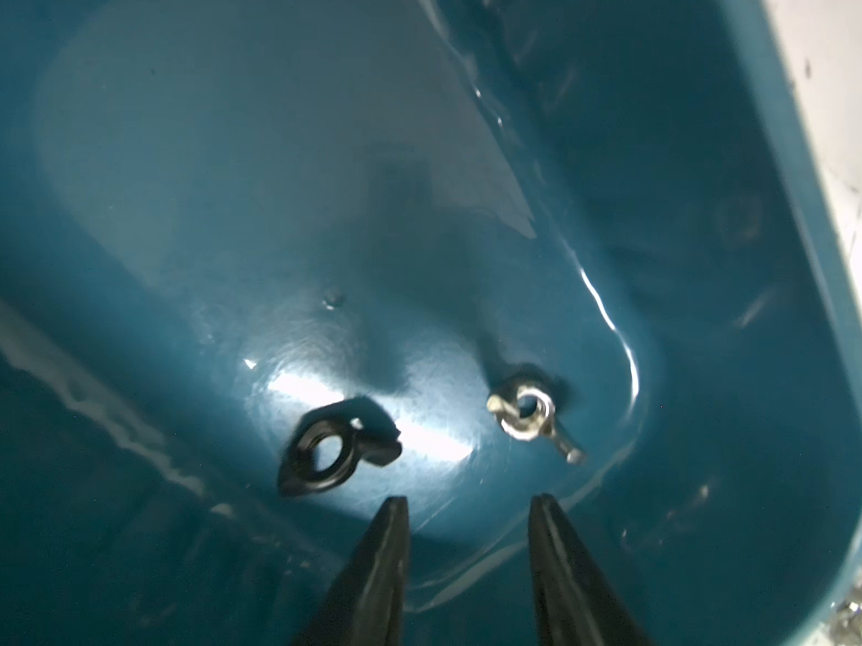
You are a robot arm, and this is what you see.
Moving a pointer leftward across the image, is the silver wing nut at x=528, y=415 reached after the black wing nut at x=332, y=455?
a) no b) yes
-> a)
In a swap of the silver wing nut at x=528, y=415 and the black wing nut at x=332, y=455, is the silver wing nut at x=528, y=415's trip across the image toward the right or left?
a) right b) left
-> b)
